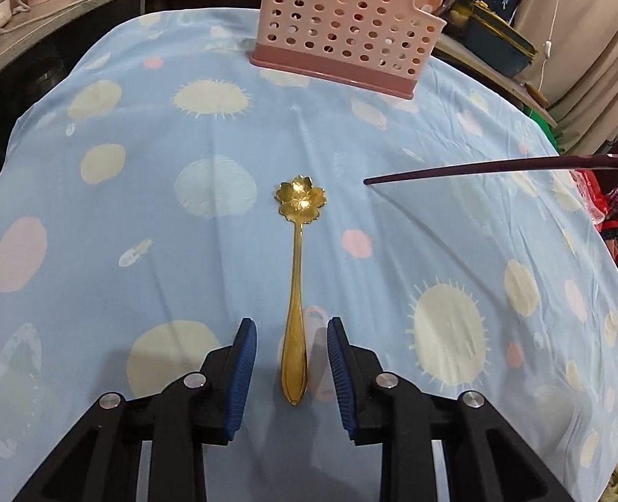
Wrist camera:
Q: Need depth of the surface at (x=56, y=280) from the camera.
A: 103 millimeters
Q: The surface at (x=400, y=208) and the surface at (x=56, y=280): distance?
A: 208 millimeters
Q: How far away does the surface at (x=159, y=62) sit from the point where this was shot?
A: 210 millimeters
Q: The surface at (x=318, y=128): less than 90 millimeters from camera? Yes or no?
A: no
Q: Please report the distance between the lens and the surface at (x=366, y=234).
A: 167 millimeters
